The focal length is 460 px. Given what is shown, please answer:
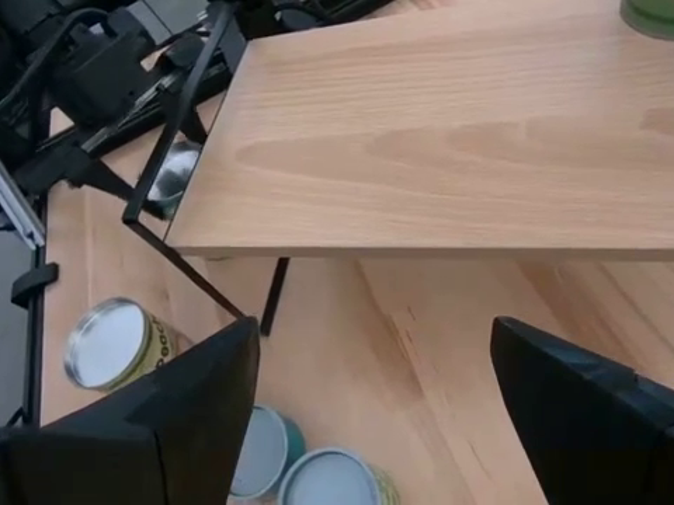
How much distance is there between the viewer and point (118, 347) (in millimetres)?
317

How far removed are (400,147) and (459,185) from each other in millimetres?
45

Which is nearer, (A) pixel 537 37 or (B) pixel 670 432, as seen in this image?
(B) pixel 670 432

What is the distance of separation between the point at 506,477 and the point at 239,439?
25.8 cm

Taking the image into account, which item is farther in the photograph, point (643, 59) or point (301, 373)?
point (301, 373)

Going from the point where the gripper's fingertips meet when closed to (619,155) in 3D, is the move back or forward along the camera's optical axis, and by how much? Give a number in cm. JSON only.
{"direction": "forward", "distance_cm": 10.9}

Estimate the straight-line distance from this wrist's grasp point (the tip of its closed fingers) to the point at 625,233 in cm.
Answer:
14.9

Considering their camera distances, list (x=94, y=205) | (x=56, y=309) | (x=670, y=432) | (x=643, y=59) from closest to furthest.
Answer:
1. (x=670, y=432)
2. (x=643, y=59)
3. (x=56, y=309)
4. (x=94, y=205)

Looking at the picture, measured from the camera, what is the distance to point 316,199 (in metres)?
0.261

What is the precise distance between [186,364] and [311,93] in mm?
267

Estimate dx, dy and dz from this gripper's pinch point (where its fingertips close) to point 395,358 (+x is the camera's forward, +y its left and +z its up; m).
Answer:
(0.239, -0.034, -0.062)

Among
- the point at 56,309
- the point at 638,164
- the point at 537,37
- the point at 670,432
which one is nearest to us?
the point at 670,432

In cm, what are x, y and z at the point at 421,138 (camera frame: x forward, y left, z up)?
(26.1, -4.9, 6.6)

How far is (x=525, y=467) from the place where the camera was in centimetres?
28.6

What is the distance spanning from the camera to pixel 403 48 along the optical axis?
30.8 centimetres

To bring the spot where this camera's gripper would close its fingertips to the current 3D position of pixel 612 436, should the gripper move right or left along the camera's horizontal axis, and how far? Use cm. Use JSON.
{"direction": "right", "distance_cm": 3.0}

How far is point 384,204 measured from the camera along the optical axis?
245 millimetres

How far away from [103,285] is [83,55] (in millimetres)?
257

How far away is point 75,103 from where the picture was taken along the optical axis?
12.62 inches

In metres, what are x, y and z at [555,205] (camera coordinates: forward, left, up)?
(0.215, -0.104, 0.022)

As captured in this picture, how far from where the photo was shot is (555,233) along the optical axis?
0.682 ft

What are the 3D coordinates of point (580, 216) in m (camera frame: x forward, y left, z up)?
(0.208, -0.112, 0.016)

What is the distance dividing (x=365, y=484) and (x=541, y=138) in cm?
21.6

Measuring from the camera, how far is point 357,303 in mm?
382

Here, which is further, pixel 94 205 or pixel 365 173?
pixel 94 205

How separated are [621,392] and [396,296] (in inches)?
12.14

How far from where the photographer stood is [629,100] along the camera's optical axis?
0.233 m
